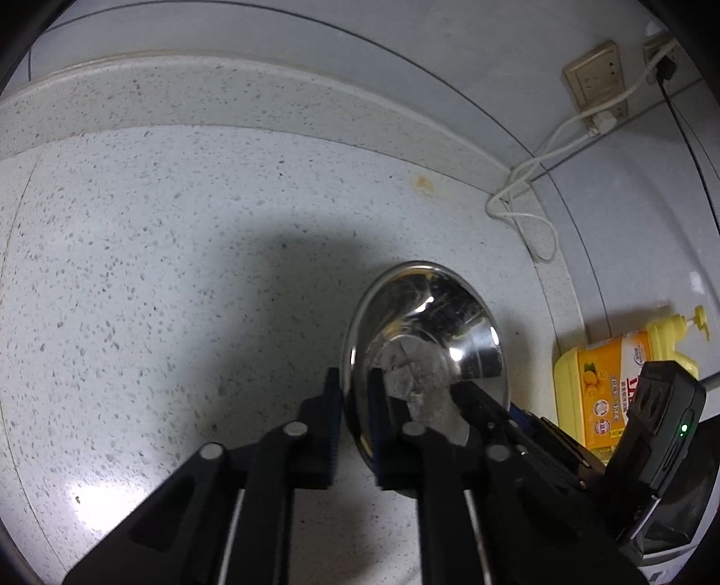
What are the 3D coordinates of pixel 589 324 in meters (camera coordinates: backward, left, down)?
(-0.283, -0.322, 0.029)

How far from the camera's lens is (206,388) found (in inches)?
3.63

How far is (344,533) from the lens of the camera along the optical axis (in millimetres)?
99

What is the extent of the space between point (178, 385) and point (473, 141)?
0.285 m

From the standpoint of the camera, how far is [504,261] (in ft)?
0.882

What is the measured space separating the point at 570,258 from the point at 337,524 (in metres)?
0.408

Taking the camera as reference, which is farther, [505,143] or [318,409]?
[505,143]

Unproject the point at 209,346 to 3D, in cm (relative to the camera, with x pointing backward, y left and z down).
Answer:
(-9.8, 5.8, 1.7)

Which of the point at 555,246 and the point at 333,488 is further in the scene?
the point at 555,246

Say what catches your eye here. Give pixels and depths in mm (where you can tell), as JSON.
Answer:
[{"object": "yellow dish-soap bottle", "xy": [620, 382]}, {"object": "raised backsplash ledge", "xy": [180, 99], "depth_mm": 103}, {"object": "white cable", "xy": [530, 215]}, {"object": "shiny steel bowl", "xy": [431, 333], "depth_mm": 163}]

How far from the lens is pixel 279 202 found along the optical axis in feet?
0.443

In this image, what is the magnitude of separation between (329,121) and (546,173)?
12.93 inches

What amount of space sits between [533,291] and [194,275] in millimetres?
352

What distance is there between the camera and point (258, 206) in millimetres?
127

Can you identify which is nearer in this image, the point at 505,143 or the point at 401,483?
the point at 401,483

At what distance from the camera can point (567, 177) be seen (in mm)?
285

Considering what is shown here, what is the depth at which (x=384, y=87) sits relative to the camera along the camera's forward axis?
147 mm

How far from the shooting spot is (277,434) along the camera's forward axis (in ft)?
0.237
